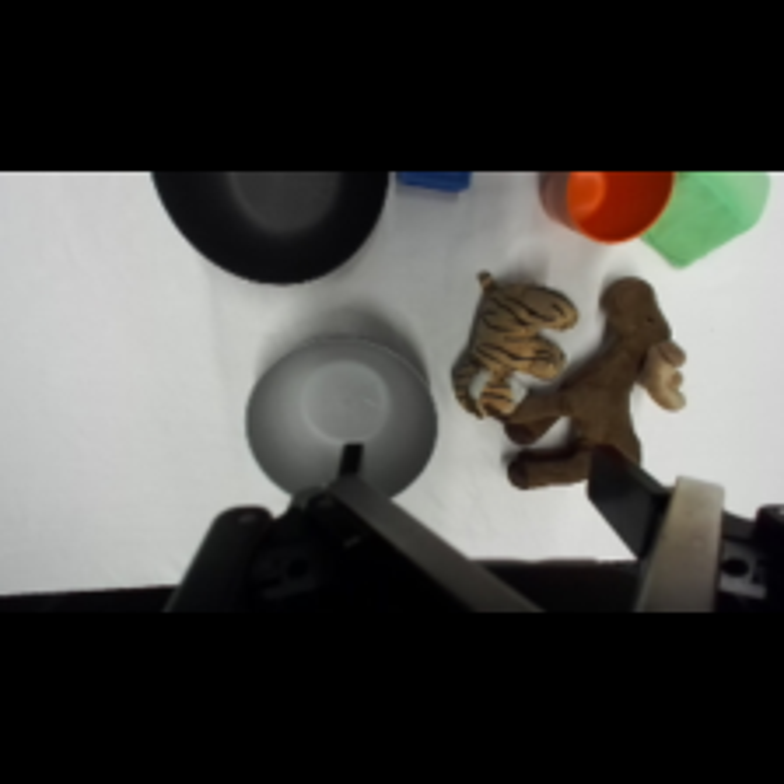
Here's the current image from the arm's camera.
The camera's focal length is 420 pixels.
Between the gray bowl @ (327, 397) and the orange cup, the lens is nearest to the orange cup.
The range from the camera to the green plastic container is 0.35 m.
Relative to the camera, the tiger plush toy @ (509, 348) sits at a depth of 0.37 m.
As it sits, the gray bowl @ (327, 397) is 0.05 m tall.
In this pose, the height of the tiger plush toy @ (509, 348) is 0.08 m.
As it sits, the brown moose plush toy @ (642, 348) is 0.06 m tall.
